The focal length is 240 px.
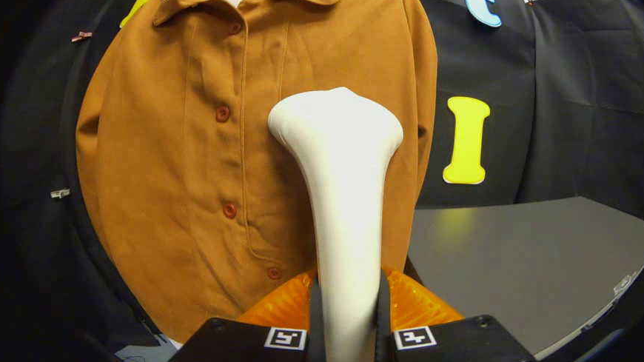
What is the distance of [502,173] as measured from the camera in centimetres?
69.9

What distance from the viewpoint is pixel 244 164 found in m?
0.20

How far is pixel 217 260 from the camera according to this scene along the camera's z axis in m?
0.21

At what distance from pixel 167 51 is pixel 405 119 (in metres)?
0.27

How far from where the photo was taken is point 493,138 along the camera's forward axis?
0.66 meters

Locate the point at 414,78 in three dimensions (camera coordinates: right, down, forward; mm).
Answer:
(86, -111, 199)

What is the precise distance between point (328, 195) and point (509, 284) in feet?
0.64

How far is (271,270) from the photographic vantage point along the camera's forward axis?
0.718 ft

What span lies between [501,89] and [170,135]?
0.91 meters

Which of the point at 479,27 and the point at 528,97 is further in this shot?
the point at 528,97

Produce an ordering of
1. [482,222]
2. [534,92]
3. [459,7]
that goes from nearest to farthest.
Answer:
[482,222]
[459,7]
[534,92]

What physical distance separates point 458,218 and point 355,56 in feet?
0.94

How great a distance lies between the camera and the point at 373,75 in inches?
7.71

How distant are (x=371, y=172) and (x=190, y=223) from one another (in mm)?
187

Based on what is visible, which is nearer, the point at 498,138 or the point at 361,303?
the point at 361,303

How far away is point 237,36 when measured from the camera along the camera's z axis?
18.0cm

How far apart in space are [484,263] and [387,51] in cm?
26.3

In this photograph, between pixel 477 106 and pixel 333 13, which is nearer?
pixel 333 13

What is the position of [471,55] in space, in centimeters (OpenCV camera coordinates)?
(46.6, -46.0, 56.5)

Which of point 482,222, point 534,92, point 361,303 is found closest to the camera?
point 361,303

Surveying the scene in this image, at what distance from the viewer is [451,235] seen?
26.3 centimetres

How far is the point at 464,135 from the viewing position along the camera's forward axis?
0.65 meters

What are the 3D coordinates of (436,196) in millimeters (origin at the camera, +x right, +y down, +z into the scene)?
(354, 60, 697)
